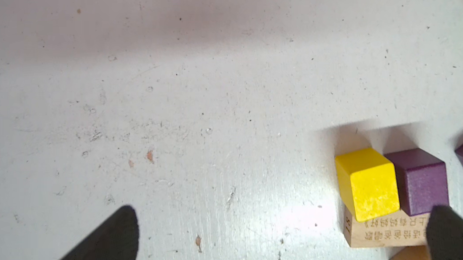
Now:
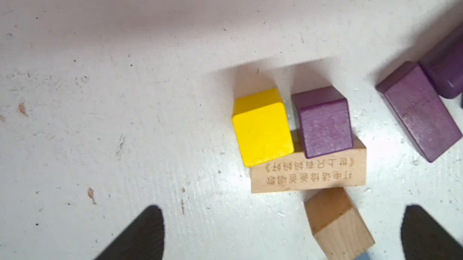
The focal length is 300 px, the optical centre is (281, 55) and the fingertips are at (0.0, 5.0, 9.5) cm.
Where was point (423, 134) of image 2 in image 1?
out of view
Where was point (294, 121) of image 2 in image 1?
[399, 180]
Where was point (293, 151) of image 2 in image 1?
[398, 208]
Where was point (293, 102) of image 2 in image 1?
[393, 162]
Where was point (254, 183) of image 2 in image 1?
[353, 237]
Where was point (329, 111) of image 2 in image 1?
[430, 173]
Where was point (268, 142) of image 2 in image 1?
[379, 199]
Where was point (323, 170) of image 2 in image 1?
[414, 228]
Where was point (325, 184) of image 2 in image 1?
[415, 241]
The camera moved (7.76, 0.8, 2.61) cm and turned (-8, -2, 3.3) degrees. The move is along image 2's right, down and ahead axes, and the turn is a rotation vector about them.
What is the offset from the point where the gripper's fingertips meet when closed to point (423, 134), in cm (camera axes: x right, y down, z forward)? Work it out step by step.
In image 1: out of view, so can't triangulate
Depth by eye ≈ 19.2 cm
Right of the camera ≈ 9.1 cm
Down from the camera ≈ 4.8 cm
From the fingertips = (right, down, depth) - fingertips = (9.1, 4.8, 19.2) - (0.0, 5.0, 9.5) = (9.1, -0.2, 9.7) cm
Would the fingertips close on that exact spot? no
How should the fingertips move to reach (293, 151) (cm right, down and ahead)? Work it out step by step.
In image 1: (398, 208)
Lens distortion: small
With the camera's turn undone = (398, 208) rotated by (8, 2, -3.3) degrees = (410, 153)
Shift in x = 410 - 293 = 117 px
Pixels from centre = 410 - 281 = 129 px
Depth = (focal length · move right - pixels from centre · move ahead) / shift = (300 · 7.76 - 129 · 2.61) / 117 = (2328 - 336.69) / 117 = 1991.31 / 117 = 17.0 cm
Right of the camera ≈ 0.6 cm
Down from the camera ≈ 5.1 cm
From the fingertips = (right, down, depth) - fingertips = (0.6, 5.1, 17.0) - (0.0, 5.0, 9.5) = (0.6, 0.1, 7.5) cm
Would the fingertips close on that exact spot? no
